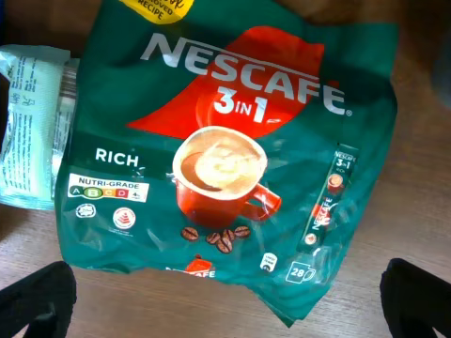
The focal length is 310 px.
How do I reposition the tool tip sideways and up or down so it's aimed at the green Nescafe coffee packet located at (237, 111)?
Move the gripper 2mm to the right and 24mm up.
Suppose you drive the end effector forward by 50mm. Would you still come up short of the green Nescafe coffee packet?
Yes.
